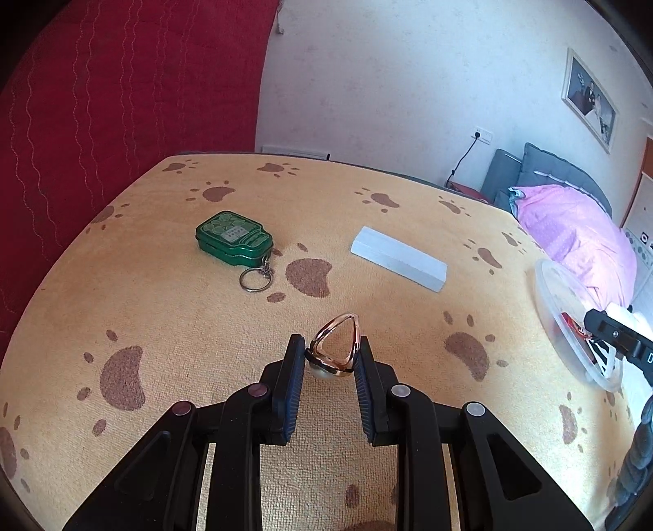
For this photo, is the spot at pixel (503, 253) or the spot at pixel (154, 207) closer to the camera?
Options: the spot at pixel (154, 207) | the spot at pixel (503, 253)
the spot at pixel (154, 207)
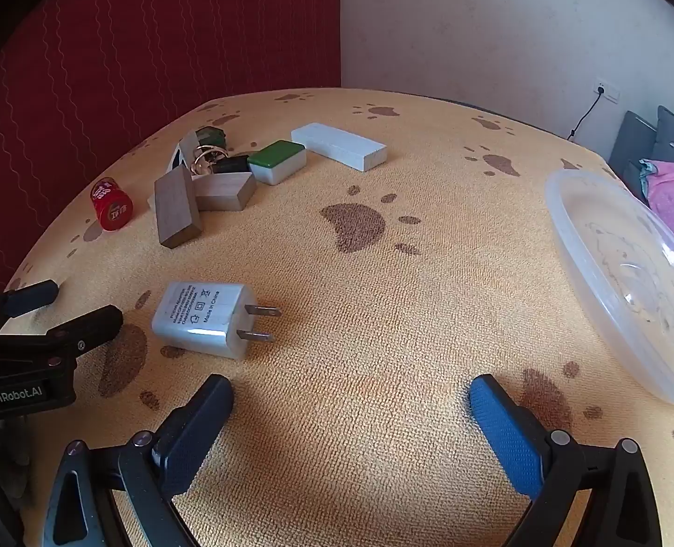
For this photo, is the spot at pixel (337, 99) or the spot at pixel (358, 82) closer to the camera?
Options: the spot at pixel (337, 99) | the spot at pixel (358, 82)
the spot at pixel (337, 99)
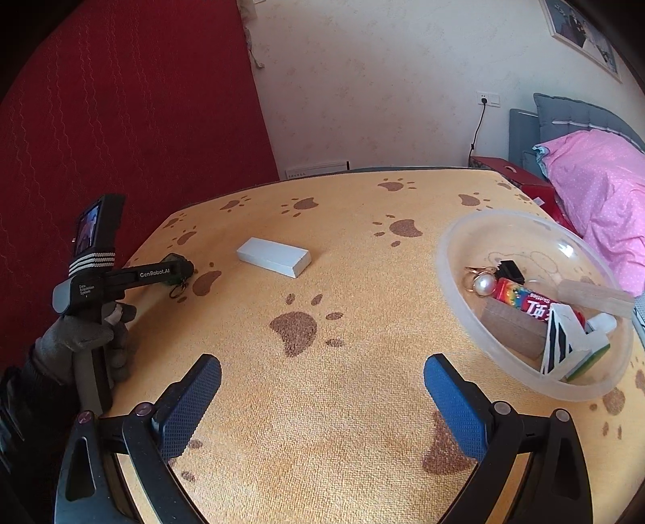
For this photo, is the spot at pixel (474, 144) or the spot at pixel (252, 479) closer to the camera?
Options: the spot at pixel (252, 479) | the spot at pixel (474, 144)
the spot at pixel (252, 479)
